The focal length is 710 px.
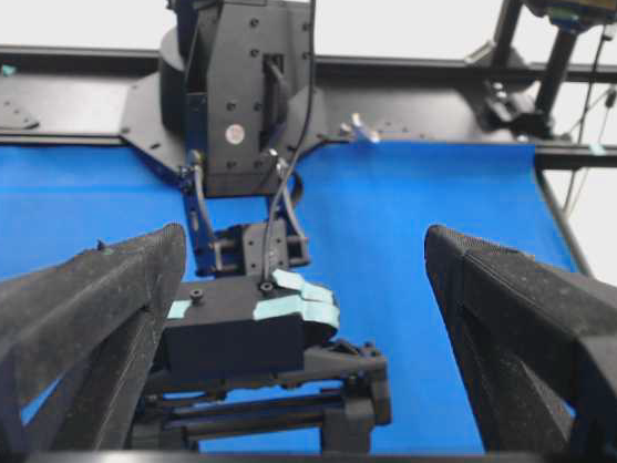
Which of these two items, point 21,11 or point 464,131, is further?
point 21,11

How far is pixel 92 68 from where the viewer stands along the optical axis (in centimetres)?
80.0

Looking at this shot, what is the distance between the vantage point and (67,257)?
23.00 inches

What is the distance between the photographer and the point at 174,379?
0.311 meters

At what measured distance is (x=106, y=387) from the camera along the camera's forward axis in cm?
13.2

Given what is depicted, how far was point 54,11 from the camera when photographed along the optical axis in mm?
914

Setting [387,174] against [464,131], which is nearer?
[387,174]

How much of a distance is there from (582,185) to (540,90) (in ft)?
0.451

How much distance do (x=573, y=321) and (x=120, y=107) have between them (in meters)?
0.707

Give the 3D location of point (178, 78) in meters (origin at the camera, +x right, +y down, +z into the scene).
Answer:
(-0.117, -0.139, 0.632)

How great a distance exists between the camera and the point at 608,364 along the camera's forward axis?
8.9 cm

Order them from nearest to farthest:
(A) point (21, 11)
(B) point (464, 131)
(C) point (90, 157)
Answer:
(C) point (90, 157) → (B) point (464, 131) → (A) point (21, 11)

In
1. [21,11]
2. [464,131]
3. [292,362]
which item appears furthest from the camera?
[21,11]

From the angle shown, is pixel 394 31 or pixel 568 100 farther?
pixel 394 31

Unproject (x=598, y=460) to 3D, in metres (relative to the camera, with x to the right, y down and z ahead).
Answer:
(0.035, 0.028, 0.086)

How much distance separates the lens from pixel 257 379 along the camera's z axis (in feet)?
1.079

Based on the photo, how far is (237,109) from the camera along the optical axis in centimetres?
39.9

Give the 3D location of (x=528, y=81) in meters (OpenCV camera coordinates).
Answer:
(0.267, -0.182, 0.855)

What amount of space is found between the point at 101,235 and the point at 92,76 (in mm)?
265

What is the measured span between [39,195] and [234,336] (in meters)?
0.396

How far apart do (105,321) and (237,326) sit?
0.626 ft

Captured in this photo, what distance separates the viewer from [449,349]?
54.7 cm

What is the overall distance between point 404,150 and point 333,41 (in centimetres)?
29.7
